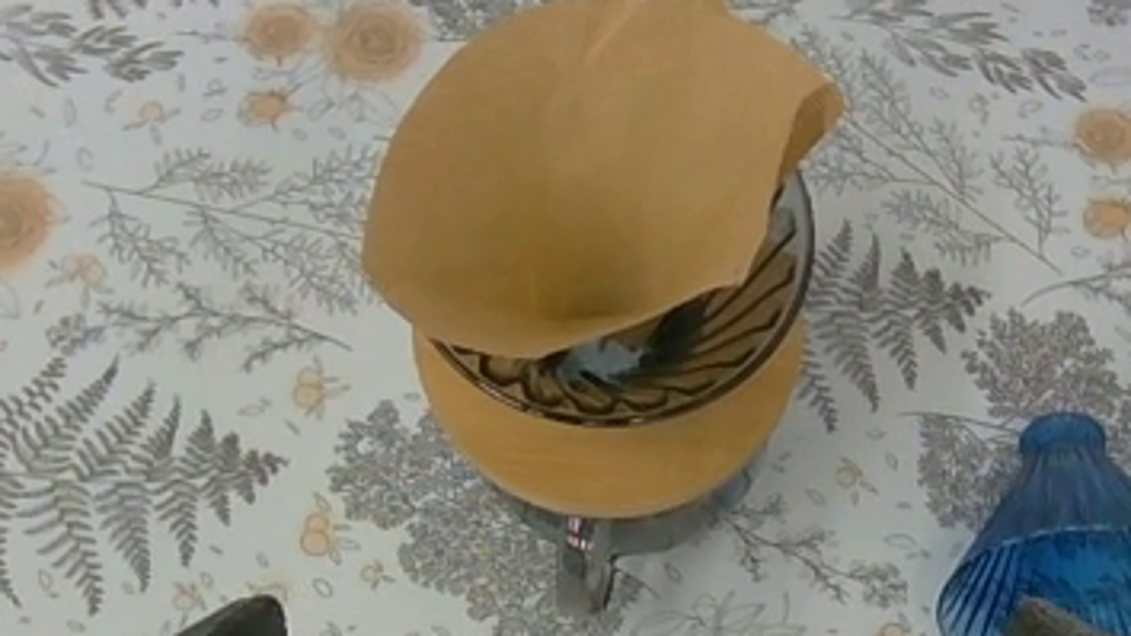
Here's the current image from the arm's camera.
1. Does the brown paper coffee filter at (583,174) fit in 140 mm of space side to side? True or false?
true
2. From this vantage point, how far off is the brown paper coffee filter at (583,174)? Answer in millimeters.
approximately 356 mm
